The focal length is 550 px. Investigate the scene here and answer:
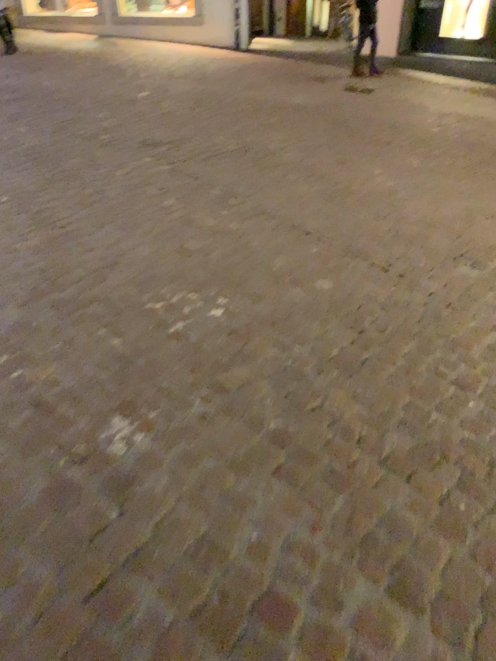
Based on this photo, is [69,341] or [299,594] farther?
[69,341]

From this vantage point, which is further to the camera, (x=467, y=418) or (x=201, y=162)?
(x=201, y=162)

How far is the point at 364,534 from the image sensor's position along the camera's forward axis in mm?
1509

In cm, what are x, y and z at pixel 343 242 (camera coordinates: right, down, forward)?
(61, -51, 343)

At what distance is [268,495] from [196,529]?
240mm

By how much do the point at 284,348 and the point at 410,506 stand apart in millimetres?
875

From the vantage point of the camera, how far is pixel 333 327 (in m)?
2.49

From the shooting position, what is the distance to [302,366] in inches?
86.4

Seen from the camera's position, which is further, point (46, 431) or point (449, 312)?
point (449, 312)

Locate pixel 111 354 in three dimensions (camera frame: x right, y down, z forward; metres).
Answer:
(-0.53, 0.12, 2.14)

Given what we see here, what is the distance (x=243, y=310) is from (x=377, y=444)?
964 mm

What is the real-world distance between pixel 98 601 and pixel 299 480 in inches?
25.9

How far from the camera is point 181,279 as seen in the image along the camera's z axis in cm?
276

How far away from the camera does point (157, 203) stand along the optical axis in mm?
3660

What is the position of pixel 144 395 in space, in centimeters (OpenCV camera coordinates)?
(-37, 26, 195)

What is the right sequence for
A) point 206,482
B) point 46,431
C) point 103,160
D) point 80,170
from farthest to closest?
point 103,160 → point 80,170 → point 46,431 → point 206,482

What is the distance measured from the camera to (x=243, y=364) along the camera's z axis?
217 cm

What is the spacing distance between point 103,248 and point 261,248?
89 cm

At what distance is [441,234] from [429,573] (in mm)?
2786

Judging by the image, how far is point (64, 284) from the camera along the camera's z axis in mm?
2594

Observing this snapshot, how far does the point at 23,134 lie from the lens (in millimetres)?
4875

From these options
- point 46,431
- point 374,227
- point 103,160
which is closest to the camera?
point 46,431

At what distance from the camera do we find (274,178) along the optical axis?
4.43 m
